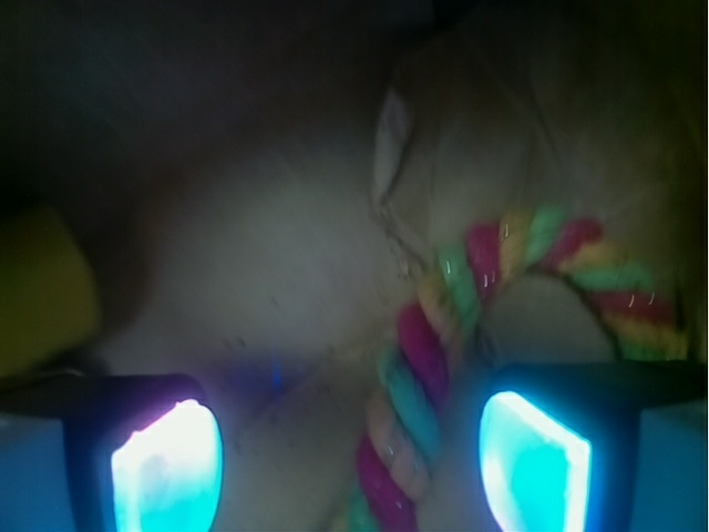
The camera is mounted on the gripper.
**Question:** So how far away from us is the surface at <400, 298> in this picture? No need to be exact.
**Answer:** Approximately 11 cm.

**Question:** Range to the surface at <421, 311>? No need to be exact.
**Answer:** Somewhere near 9 cm.

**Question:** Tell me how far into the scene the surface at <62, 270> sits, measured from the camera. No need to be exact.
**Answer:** 8 cm from the camera.

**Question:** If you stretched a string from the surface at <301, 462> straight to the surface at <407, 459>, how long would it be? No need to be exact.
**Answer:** I'd say 4 cm.

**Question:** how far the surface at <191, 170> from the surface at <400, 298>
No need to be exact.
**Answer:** 7 cm

